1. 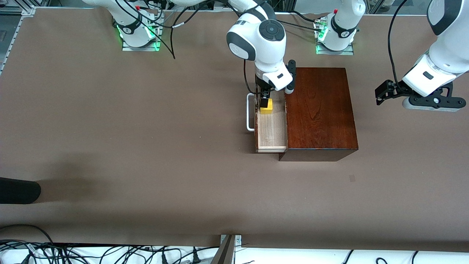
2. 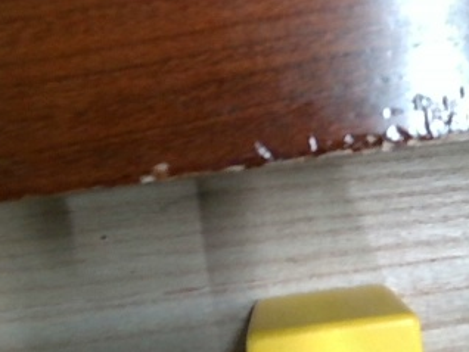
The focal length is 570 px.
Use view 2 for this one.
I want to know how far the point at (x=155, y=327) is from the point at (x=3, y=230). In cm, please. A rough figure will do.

6 cm

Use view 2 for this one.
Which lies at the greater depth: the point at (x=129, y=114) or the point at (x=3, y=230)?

the point at (x=3, y=230)

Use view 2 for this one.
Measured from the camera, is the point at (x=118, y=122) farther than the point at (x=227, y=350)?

no

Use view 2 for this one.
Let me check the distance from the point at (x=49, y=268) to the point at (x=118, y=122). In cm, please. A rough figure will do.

11 cm

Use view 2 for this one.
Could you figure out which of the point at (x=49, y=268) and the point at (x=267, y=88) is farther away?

the point at (x=49, y=268)

